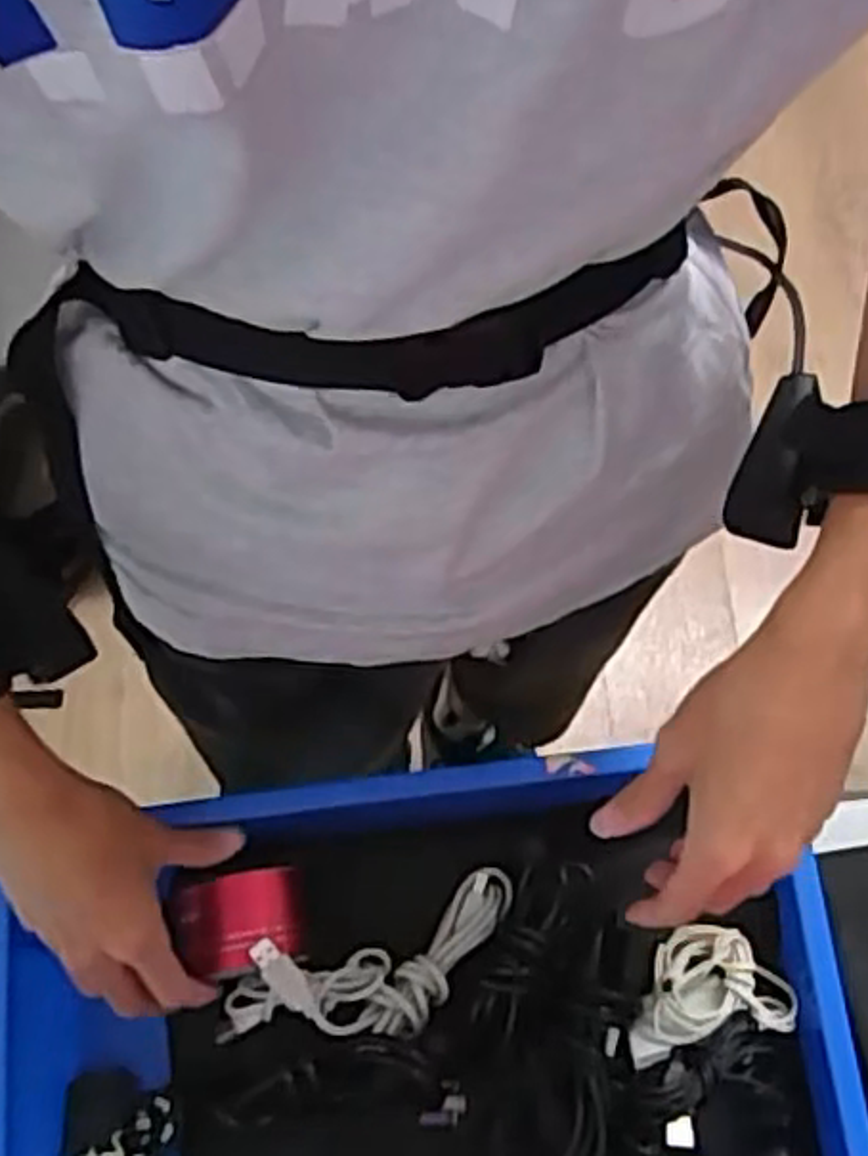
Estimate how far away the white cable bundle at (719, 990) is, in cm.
61.3
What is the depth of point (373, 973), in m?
0.59
